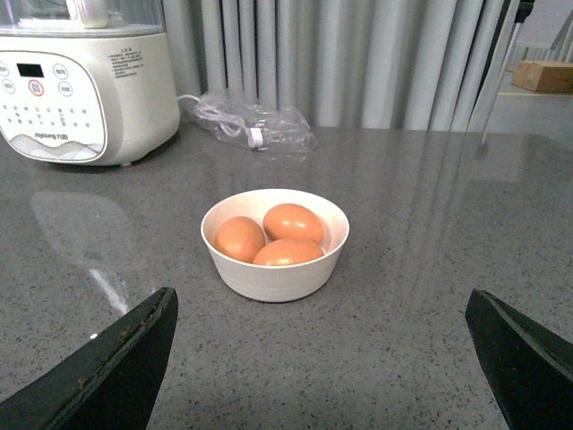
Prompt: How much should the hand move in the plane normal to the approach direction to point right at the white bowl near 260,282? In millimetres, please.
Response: Left: 28 mm and down: 95 mm

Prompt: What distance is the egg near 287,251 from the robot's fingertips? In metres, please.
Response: 0.160 m

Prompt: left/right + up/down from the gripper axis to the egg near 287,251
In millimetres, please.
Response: Left: 8 mm and down: 81 mm

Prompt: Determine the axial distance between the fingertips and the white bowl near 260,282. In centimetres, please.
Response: 12.1 cm

